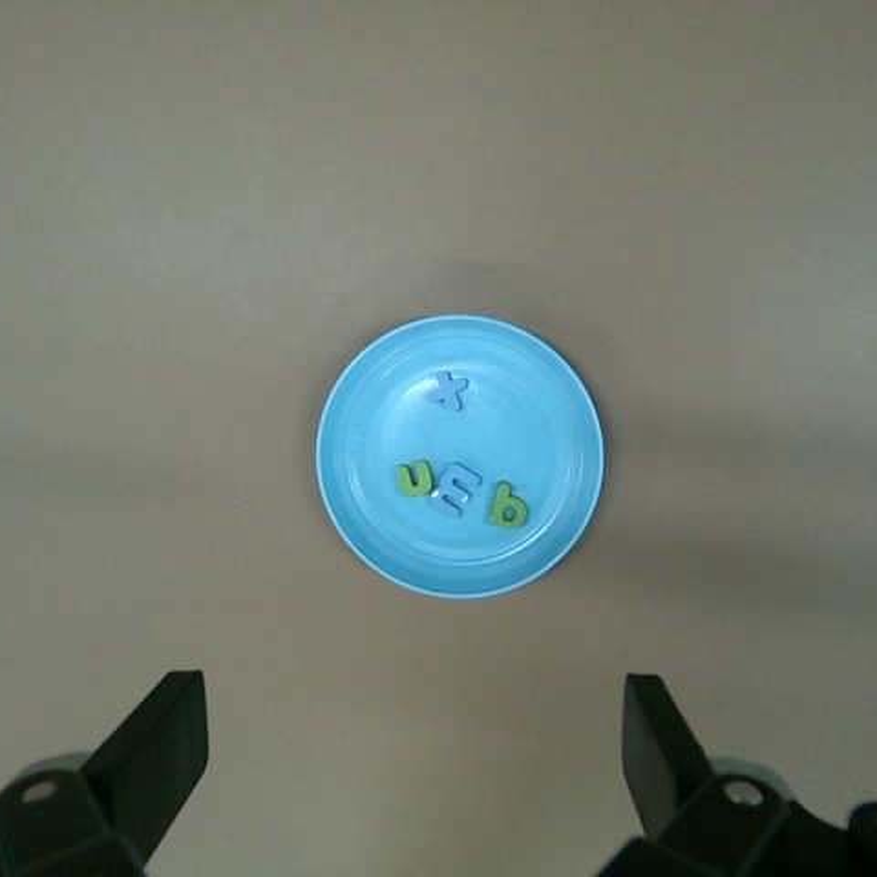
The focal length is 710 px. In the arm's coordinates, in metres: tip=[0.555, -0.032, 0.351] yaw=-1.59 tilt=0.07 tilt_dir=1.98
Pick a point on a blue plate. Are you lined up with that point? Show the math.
Blue plate: at (459, 452)
Going straight down, the gripper lands at: (475, 475)
Gap right in the picture ≈ -0.011 m
Gap up in the picture ≈ 0.017 m
Picture right, in the arm's axes = (cos(yaw), sin(yaw)) = (cos(-1.59), sin(-1.59)) = (-0.019, -1.000)
Picture up, in the arm's axes = (-sin(yaw), cos(yaw)) = (1.000, -0.019)
Move = gap right * picture right + gap up * picture up = -0.011 * (-0.019, -1.000) + 0.017 * (1.000, -0.019) = (0.017, 0.011) m
New position = tip + move = (0.555, -0.032) + (0.017, 0.011) = (0.572, -0.021) m
Length of the move = sqrt(0.017^2 + 0.011^2) = 0.02025 m
Lined up (within 0.02 m)? 0.02025 >= 0.02, so no
